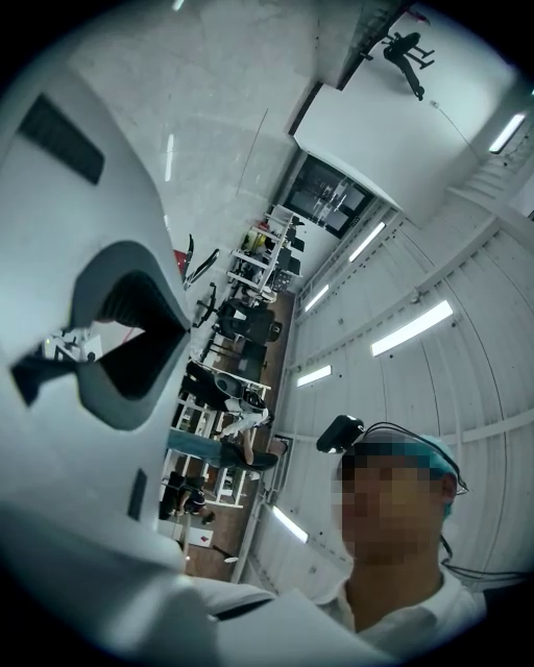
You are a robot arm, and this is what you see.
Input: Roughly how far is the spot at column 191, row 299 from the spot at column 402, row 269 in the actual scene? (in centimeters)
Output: about 344 centimeters
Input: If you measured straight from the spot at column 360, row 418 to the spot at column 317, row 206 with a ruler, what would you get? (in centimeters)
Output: about 560 centimeters
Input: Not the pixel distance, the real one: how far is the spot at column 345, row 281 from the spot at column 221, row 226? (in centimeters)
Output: about 374 centimeters
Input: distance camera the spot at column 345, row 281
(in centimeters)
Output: about 401 centimeters
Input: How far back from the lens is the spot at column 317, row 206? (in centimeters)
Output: about 397 centimeters
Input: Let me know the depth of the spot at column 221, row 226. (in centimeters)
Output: about 143 centimeters
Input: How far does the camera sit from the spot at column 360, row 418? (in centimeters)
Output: about 210 centimeters
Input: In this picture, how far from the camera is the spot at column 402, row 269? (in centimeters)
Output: about 222 centimeters
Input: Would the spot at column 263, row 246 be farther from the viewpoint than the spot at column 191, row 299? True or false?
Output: true
